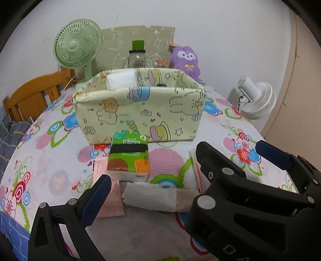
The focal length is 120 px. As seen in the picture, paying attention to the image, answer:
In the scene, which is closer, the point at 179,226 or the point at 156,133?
the point at 179,226

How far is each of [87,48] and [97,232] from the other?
0.515 metres

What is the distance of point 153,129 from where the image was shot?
18.9 cm

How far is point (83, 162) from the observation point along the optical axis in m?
0.170

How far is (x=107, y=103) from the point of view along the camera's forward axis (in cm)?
14.4

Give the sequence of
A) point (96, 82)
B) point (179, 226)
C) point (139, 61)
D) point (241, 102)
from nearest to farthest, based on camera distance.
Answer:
point (179, 226)
point (96, 82)
point (139, 61)
point (241, 102)

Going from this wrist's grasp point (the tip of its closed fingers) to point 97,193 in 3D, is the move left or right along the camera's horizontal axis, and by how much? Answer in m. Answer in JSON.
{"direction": "left", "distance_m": 0.049}

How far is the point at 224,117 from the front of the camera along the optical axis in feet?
0.983

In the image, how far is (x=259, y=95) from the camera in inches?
20.81

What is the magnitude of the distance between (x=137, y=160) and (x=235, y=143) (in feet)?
0.660

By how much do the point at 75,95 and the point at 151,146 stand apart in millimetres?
145

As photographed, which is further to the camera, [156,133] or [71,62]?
[71,62]

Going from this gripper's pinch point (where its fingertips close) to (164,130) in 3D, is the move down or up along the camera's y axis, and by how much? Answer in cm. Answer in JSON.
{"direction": "up", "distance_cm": 5.0}

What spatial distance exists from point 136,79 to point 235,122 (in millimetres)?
268

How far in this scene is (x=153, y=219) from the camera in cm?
12.1

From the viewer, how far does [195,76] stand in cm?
49.7

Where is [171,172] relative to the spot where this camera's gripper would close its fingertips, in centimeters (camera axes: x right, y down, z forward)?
(1.4, 1.1, 4.1)

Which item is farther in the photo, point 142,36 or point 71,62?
point 142,36

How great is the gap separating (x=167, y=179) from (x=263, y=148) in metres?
0.135

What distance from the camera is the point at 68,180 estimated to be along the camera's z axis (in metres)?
0.141

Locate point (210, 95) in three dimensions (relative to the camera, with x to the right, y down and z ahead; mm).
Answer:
(179, -163, 408)

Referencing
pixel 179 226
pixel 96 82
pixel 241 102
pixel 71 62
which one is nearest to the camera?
pixel 179 226

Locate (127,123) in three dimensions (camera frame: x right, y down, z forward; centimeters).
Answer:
(-4.9, -2.4, 17.4)

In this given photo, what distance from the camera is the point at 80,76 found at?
1.708 ft

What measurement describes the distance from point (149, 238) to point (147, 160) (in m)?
0.096

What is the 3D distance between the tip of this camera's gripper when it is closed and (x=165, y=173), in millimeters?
41

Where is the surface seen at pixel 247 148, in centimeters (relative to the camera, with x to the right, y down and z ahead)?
(18.2, 1.6, 21.8)
